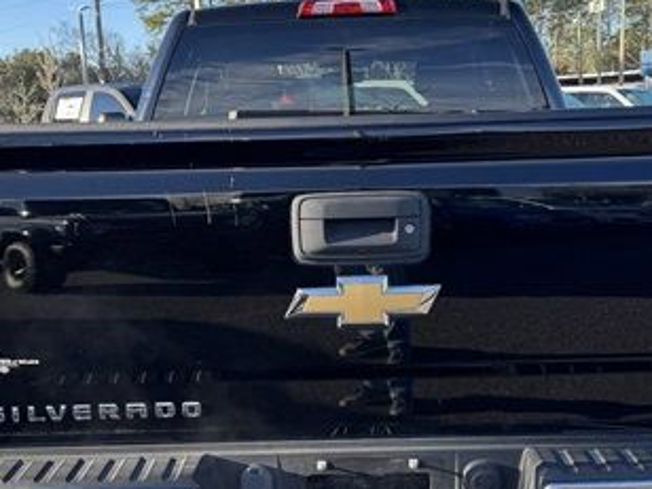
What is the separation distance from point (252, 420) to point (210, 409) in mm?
107

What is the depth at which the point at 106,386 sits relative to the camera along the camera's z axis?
88.2 inches

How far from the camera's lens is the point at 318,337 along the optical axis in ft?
7.22

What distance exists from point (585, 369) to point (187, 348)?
0.97 meters

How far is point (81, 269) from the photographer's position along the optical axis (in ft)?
7.17

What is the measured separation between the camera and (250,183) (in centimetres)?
216

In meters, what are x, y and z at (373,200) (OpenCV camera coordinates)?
(0.11, -0.10, 2.14)

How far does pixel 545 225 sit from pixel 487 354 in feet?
1.11

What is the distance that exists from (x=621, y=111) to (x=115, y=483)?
147 cm

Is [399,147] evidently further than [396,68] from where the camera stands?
No

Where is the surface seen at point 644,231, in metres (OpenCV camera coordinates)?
(0.75, -0.03, 2.18)

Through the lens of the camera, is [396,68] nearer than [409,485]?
No

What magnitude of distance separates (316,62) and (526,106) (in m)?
0.89

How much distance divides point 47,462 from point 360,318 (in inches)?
32.6

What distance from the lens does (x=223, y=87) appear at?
3.92 m

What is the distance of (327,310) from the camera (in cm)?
217

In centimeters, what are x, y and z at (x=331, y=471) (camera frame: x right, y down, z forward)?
(1, 55, 226)

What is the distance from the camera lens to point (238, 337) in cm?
222

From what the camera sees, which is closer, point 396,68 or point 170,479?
point 170,479

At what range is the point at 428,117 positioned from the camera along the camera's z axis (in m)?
2.29

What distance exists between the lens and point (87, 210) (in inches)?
85.7
